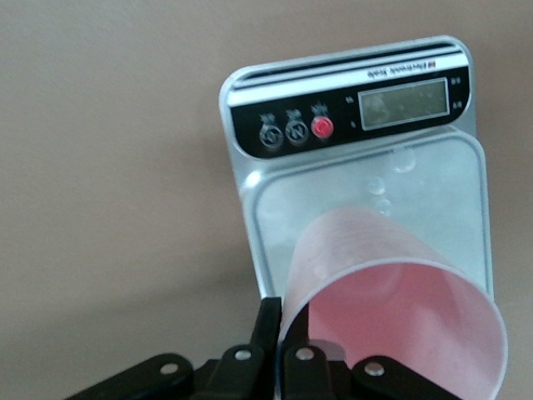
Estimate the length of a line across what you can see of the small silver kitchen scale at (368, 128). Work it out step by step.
Actual span ≈ 14.0 cm
Edge pixels: (239, 194), (484, 163)
Apparent span = √((484 − 239)² + (194 − 163)²) = 247 px
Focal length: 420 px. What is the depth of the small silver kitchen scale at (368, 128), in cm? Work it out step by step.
Depth = focal length × actual span ÷ apparent span = 420 × 14.0 ÷ 247 = 23.8 cm
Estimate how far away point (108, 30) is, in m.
0.215
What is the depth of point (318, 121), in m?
0.226
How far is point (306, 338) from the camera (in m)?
0.133
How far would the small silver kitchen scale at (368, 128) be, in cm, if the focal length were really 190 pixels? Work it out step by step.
Depth = focal length × actual span ÷ apparent span = 190 × 14.0 ÷ 247 = 10.8 cm
